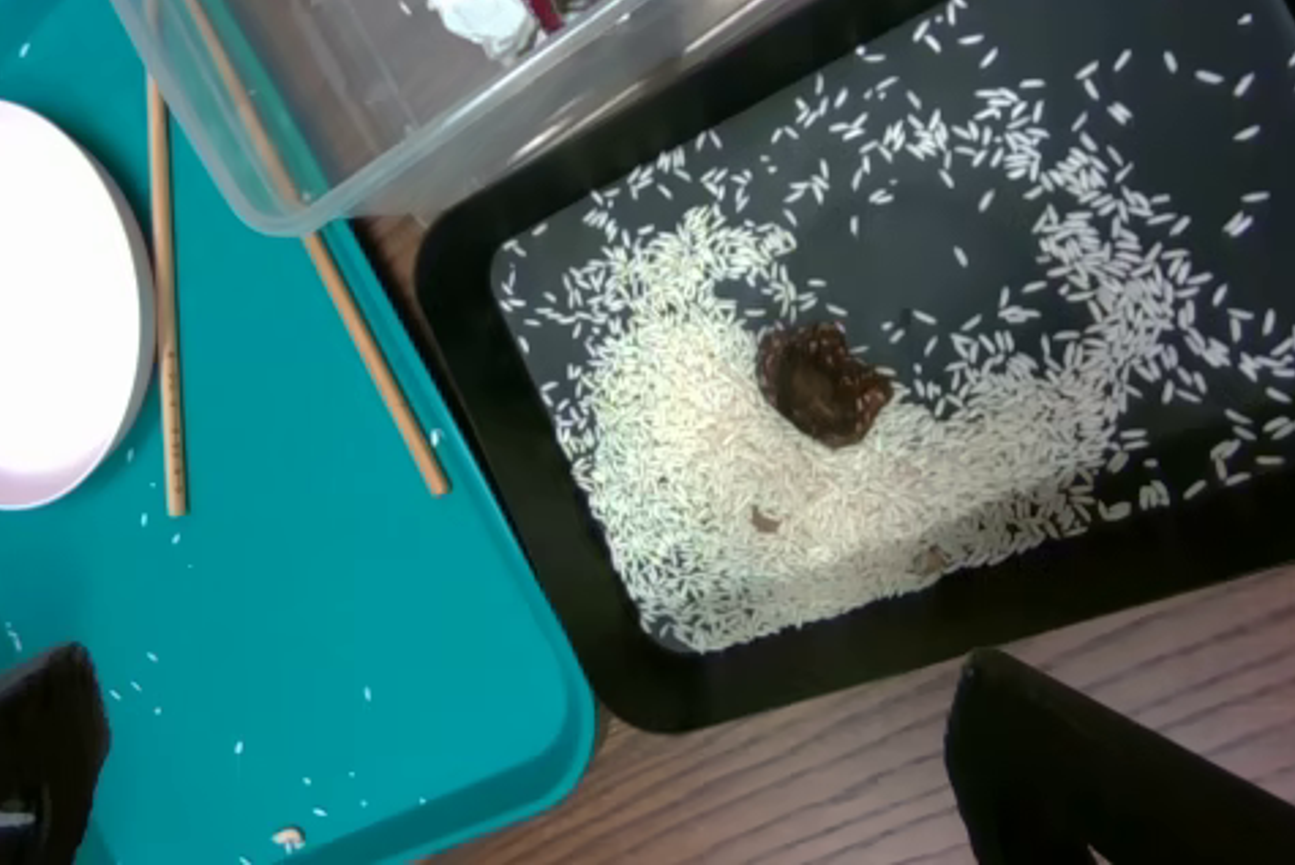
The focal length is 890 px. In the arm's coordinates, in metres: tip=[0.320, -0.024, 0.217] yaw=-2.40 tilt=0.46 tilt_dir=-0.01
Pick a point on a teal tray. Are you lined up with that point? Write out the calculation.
Teal tray: pixel (314, 623)
Spot straight below the gripper: (746, 402)
Gap right in the image ≈ -0.175 m
Gap up in the image ≈ -0.105 m
Image right, in the arm's axes = (cos(yaw), sin(yaw)) = (cos(-2.40), sin(-2.40)) = (-0.737, -0.675)
Image up, in the arm's axes = (-sin(yaw), cos(yaw)) = (0.675, -0.737)
Move = gap right × image right + gap up × image up = -0.175 × (-0.737, -0.675) + (-0.105) × (0.675, -0.737) = (0.058, 0.196) m
New position = tip + move = (0.320, -0.024) + (0.058, 0.196) = (0.378, 0.172) m
Distance to move = √(0.058² + 0.196²) = 0.204 m
Lined up (within 0.02 m)? 0.204 ≥ 0.02, so no
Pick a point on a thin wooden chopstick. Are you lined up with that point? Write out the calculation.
Thin wooden chopstick: pixel (339, 290)
Spot straight below the gripper: (746, 402)
Gap right in the image ≈ -0.159 m
Gap up in the image ≈ 0.036 m
Image right, in the arm's axes = (cos(yaw), sin(yaw)) = (cos(-2.40), sin(-2.40)) = (-0.737, -0.675)
Image up, in the arm's axes = (-sin(yaw), cos(yaw)) = (0.675, -0.737)
Move = gap right × image right + gap up × image up = -0.159 × (-0.737, -0.675) + 0.036 × (0.675, -0.737) = (0.141, 0.081) m
New position = tip + move = (0.320, -0.024) + (0.141, 0.081) = (0.461, 0.057) m
Distance to move = √(0.141² + 0.081²) = 0.163 m
Lined up (within 0.02 m)? 0.163 ≥ 0.02, so no
